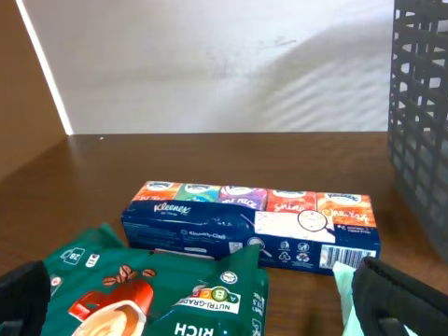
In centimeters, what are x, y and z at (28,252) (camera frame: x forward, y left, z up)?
(37.2, 25.1, -10.9)

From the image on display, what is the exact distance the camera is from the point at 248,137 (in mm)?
615

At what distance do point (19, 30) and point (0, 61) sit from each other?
0.091 metres

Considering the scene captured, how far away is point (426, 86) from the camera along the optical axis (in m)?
0.289

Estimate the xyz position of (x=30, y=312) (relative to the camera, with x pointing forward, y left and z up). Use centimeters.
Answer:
(8.1, 5.4, -4.0)

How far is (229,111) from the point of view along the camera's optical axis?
0.628 meters

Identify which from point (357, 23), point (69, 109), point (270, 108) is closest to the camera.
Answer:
point (357, 23)

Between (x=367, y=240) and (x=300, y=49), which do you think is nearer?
(x=367, y=240)

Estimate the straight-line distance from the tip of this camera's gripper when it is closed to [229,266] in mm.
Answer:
159

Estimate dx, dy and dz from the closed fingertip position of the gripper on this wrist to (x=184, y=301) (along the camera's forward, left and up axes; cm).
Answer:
(11.0, 2.1, -5.7)

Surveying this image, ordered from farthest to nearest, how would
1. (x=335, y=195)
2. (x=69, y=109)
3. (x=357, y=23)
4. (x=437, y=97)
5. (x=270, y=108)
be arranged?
(x=69, y=109), (x=270, y=108), (x=357, y=23), (x=335, y=195), (x=437, y=97)

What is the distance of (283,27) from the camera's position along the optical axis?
1.744ft

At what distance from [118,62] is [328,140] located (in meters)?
0.453

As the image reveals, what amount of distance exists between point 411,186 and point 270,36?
1.124 feet

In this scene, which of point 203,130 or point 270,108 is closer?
point 270,108

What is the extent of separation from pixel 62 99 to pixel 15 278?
29.06 inches

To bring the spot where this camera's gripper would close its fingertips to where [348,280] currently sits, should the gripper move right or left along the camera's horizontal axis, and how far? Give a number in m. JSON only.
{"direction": "right", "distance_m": 0.109}

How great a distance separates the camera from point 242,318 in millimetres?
194

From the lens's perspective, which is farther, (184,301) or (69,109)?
(69,109)

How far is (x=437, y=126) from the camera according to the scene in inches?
10.88

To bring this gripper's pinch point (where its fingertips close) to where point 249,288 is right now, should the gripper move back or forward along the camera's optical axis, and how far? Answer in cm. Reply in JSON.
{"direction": "forward", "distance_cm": 12.4}

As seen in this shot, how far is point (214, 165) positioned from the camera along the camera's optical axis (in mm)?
529

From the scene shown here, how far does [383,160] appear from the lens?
48.6 cm

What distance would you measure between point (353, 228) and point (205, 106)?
42.6 cm

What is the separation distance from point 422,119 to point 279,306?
0.227 meters

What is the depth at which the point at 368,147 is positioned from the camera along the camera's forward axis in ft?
1.733

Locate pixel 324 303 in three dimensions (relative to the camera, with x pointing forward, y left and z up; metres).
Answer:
(0.277, -0.090, -0.123)
